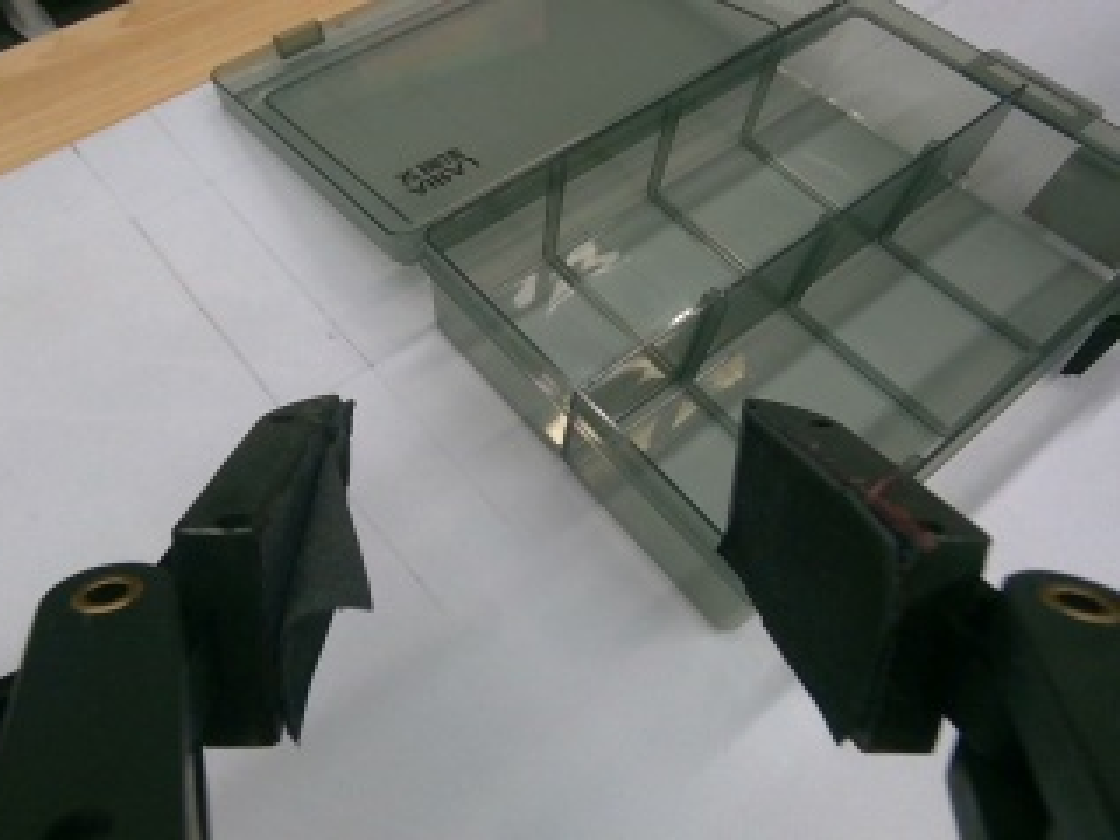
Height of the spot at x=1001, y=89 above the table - 3.7 cm
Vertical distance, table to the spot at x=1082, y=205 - 1.9 cm
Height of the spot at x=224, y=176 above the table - 0.0 cm
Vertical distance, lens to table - 19.5 cm
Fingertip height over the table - 9.4 cm
